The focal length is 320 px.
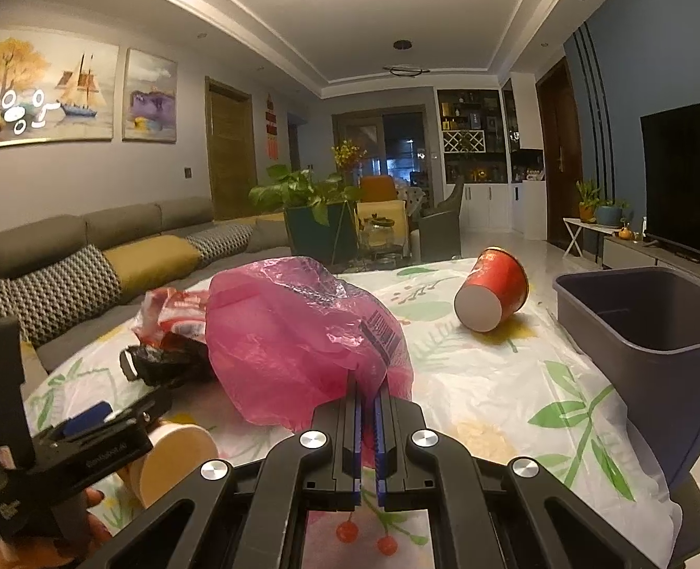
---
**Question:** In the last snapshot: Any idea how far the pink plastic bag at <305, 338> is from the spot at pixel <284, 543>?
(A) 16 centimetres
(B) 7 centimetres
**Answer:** (B)

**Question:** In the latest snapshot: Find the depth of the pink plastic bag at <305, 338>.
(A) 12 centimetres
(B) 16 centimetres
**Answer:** (A)

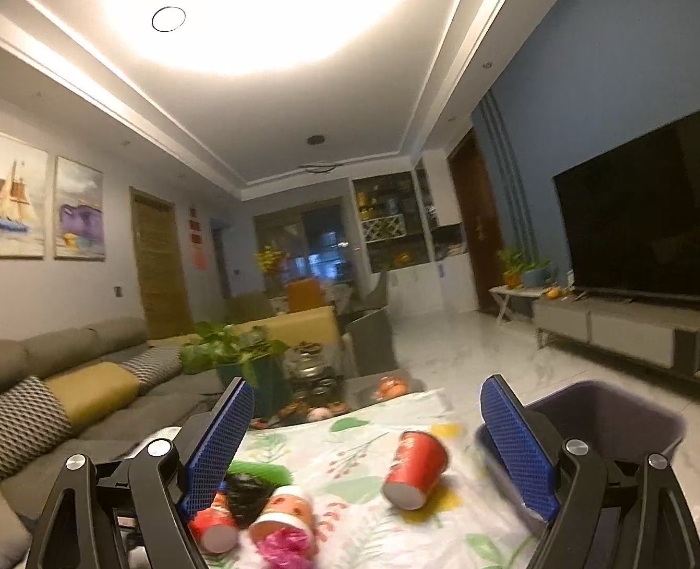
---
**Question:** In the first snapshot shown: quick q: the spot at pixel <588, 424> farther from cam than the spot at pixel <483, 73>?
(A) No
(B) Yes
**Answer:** (A)

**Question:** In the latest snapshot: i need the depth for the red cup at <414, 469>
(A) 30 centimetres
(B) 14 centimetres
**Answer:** (A)

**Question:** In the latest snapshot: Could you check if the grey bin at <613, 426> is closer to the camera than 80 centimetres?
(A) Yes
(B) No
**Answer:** (A)

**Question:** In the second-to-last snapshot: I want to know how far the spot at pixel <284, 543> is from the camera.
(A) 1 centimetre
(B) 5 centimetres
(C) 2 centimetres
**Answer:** (B)

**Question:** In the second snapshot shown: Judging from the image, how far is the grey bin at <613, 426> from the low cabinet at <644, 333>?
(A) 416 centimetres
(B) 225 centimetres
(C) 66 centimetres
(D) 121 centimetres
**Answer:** (D)

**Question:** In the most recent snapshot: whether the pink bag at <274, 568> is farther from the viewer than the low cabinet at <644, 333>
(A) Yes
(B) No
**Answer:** (B)

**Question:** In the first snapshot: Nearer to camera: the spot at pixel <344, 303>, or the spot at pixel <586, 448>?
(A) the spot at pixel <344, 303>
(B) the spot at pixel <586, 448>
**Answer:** (A)

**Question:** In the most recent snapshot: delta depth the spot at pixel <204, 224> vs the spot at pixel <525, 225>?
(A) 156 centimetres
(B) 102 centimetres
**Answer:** (A)

